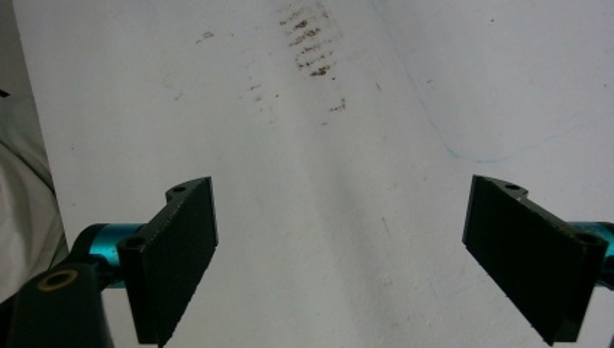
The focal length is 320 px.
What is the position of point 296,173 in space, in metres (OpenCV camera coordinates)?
(-0.008, 0.000, 0.242)

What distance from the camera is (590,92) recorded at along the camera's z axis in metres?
0.232

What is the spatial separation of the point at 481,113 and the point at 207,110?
214 mm

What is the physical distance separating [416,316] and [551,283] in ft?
0.552

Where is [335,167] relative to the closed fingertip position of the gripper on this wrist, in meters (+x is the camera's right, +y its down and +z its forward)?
(0.013, -0.011, 0.127)

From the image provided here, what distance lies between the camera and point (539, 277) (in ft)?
0.240

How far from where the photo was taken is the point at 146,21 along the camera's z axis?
276 mm

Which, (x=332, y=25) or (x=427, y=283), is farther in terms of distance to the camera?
(x=332, y=25)

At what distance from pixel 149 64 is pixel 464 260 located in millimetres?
294

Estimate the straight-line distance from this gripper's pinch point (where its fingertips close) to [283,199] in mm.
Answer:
131

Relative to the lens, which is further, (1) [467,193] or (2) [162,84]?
(2) [162,84]

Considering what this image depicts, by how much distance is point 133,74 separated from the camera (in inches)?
10.57

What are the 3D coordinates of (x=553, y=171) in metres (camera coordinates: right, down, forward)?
(0.179, -0.001, 0.226)

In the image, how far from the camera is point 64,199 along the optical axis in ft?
0.841

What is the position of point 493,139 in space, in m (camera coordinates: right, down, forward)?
(0.139, -0.025, 0.233)

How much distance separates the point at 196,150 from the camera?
0.252 metres

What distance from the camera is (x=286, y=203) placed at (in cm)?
23.9

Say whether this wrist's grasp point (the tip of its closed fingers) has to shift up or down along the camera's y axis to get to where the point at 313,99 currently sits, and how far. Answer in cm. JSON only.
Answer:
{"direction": "up", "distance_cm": 6.5}

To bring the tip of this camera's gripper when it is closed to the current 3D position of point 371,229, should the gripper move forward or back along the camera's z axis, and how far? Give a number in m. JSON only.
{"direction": "forward", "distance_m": 0.118}

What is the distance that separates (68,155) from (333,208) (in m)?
0.225

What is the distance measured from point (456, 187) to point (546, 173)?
6.5 centimetres

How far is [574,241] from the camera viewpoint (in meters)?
0.064

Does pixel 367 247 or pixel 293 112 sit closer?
pixel 367 247

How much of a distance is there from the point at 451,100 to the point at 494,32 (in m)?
0.066

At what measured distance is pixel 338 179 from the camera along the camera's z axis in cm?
23.8
